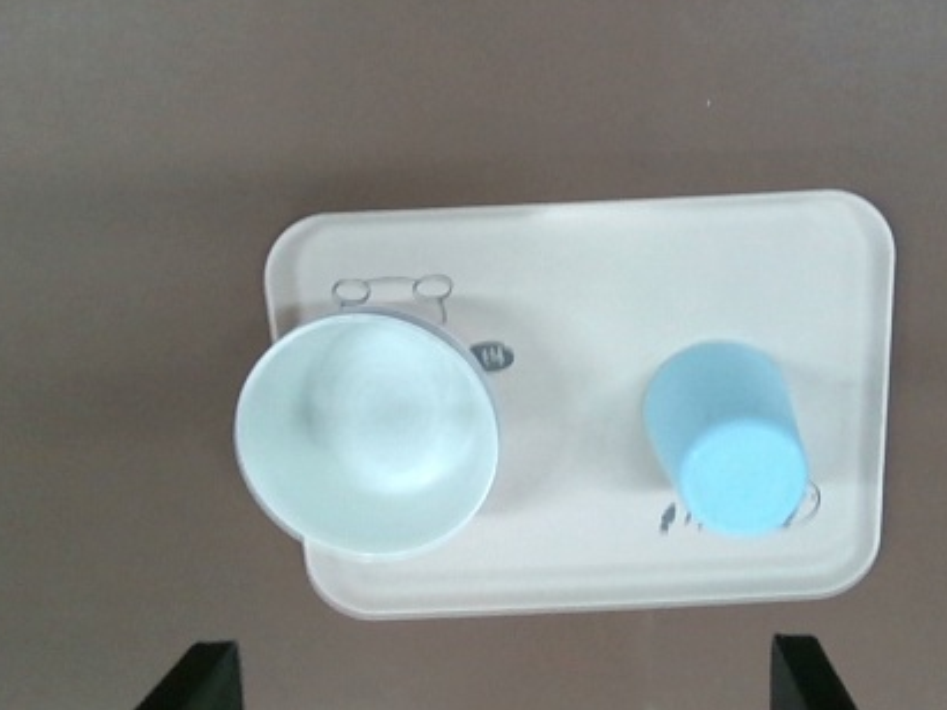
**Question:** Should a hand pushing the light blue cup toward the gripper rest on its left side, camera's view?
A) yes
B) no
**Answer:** B)

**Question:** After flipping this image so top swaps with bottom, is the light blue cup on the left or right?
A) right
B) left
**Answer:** A)

